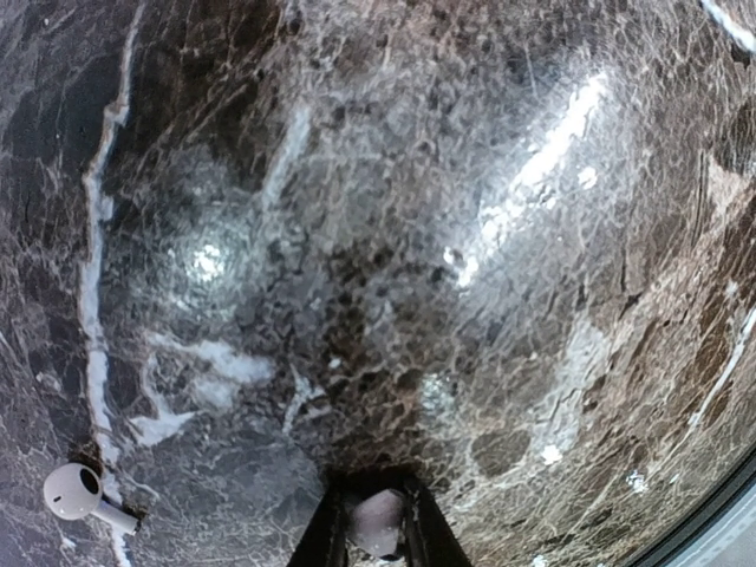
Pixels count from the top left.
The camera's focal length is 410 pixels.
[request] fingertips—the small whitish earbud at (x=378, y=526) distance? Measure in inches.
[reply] 0.5 inches.
